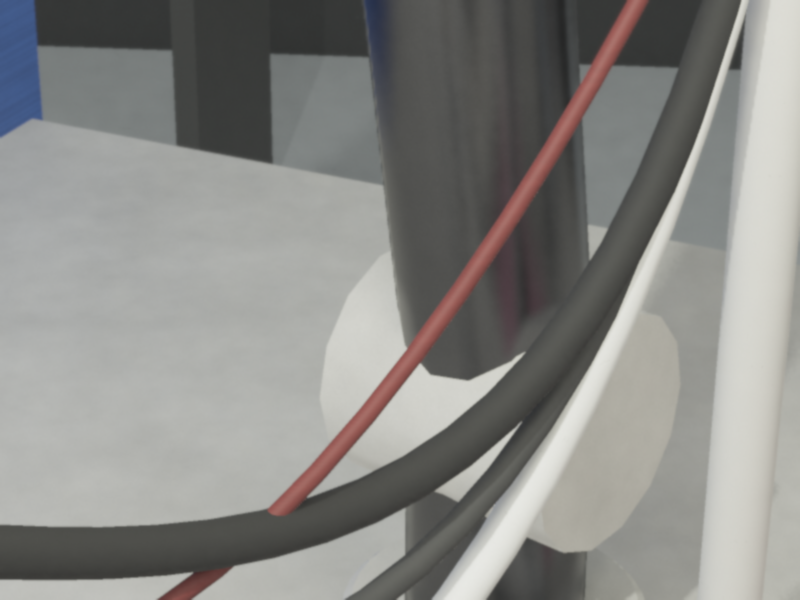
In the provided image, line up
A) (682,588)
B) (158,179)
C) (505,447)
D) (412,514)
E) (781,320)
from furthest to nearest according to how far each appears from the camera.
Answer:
(158,179) > (682,588) > (412,514) > (781,320) > (505,447)

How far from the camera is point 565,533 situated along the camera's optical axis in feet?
2.574

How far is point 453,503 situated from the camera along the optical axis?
806mm

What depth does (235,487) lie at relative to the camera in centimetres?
100.4

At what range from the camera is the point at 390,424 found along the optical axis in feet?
2.610

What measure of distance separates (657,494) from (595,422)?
233mm

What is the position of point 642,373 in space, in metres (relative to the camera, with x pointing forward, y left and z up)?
(0.796, -0.091, -0.027)

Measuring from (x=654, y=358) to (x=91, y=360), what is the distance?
40.6 cm

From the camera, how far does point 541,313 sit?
2.496ft

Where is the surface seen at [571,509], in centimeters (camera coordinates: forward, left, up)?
(78.3, -6.3, -7.7)

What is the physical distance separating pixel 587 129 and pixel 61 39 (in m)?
0.983

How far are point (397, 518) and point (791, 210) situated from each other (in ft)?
1.277

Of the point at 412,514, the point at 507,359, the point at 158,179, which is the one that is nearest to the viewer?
the point at 507,359

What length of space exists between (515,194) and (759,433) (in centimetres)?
15.4

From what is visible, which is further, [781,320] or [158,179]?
[158,179]

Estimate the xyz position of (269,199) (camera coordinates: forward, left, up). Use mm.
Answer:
(1299, 80, 61)

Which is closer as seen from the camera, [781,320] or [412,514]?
[781,320]

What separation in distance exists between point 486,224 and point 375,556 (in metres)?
0.208

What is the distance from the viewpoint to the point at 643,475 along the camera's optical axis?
0.822m

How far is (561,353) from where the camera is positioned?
0.583 meters

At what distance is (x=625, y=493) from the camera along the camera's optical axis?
32.04 inches

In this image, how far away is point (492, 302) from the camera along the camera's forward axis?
2.471 feet
